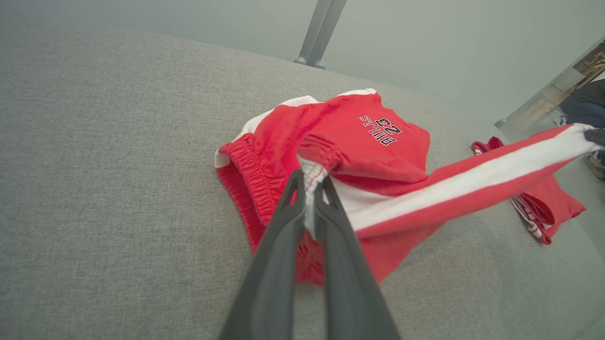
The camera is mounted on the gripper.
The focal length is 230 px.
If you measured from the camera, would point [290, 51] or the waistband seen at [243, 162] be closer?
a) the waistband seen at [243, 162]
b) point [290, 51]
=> a)
